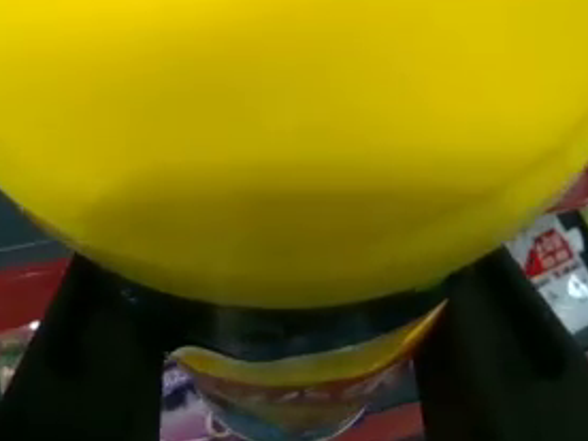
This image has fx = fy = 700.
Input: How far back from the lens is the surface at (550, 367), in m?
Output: Around 0.081 m.
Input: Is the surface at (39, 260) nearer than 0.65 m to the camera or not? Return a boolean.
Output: True
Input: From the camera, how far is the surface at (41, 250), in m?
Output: Around 0.358 m.
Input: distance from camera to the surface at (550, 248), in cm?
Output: Around 88.5 cm.
